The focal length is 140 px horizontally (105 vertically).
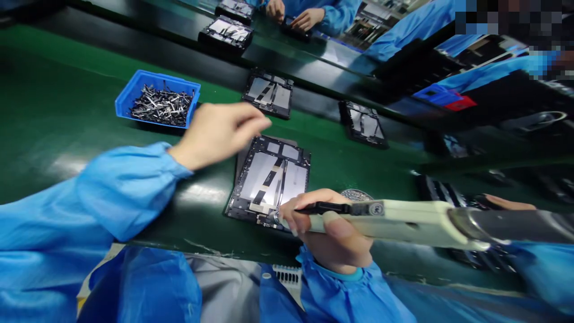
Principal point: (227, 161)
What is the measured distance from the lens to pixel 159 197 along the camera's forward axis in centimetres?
15.9

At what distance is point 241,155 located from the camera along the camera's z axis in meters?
0.30

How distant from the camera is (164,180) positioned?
141mm

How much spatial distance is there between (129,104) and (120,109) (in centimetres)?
3.0

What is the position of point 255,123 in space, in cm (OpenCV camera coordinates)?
(3.4, -6.2, 17.4)

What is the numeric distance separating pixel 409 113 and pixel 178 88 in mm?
1175

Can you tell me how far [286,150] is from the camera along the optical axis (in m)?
0.34

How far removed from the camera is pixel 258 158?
30.2 centimetres

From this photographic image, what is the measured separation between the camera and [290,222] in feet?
0.52

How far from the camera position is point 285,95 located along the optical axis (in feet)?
1.49

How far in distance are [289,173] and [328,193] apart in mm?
166

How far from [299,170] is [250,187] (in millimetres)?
136

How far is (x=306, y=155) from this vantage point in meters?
0.34

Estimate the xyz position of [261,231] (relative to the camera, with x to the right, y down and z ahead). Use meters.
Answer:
(0.059, 0.164, 0.251)

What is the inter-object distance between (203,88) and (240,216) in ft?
1.43

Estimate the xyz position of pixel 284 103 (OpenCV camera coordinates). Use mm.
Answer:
(171, -238, 432)

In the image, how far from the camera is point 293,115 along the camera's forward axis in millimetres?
428
